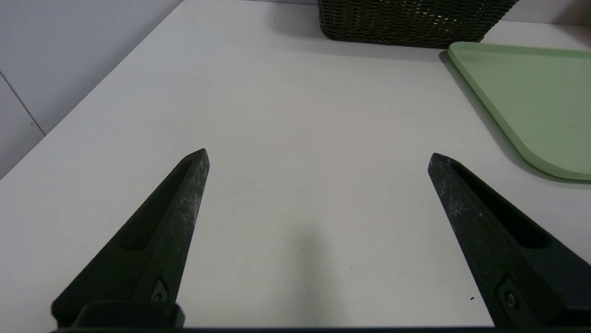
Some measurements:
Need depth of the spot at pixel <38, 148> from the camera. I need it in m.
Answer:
Approx. 0.251 m.
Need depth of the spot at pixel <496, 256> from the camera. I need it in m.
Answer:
Approx. 0.081 m.
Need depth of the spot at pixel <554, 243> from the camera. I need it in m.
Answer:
Approx. 0.076 m.
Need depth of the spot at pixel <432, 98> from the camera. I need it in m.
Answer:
Approx. 0.338 m.
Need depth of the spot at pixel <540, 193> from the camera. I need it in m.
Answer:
Approx. 0.242 m.
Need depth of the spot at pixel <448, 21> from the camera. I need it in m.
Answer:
Approx. 0.403 m.
